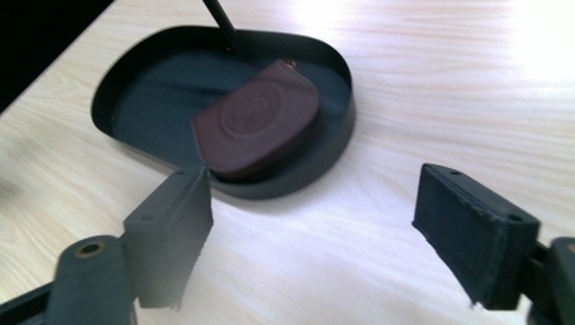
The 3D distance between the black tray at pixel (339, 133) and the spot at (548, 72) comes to 0.156 meters.
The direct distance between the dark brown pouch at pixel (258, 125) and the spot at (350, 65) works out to 0.109 meters.
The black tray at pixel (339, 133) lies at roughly 0.209 meters from the camera.
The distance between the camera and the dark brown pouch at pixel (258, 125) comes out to 0.229 meters.
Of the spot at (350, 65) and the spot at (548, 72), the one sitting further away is the spot at (350, 65).
